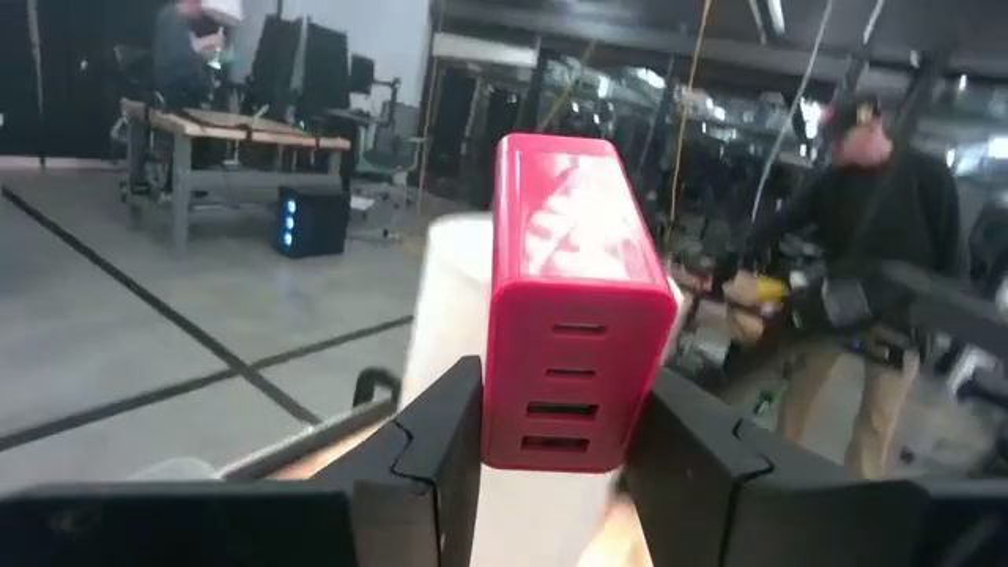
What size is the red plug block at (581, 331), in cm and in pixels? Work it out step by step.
Physical size ~ 6.3 cm
Edges: (574, 470), (592, 140)
Apparent size = sqrt((592 - 574)**2 + (470 - 140)**2) = 330 px
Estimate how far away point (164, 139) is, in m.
3.356
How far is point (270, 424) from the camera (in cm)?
207.3
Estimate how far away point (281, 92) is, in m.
3.804
